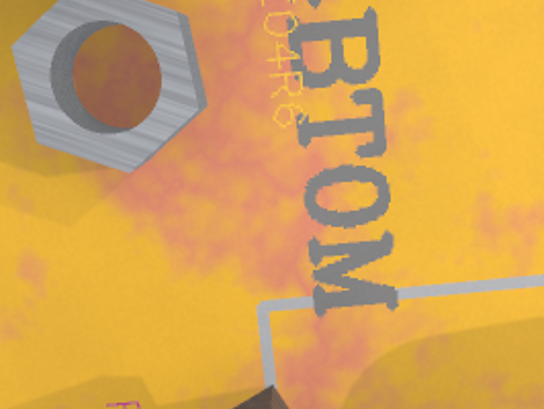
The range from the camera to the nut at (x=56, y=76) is 14.1 cm.
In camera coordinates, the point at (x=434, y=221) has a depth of 15.3 cm.
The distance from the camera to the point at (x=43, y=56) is 13.7 cm.
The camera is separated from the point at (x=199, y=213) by 15.4 cm.
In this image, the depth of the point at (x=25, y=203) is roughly 15.4 cm.
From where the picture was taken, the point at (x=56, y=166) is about 15.3 cm away.
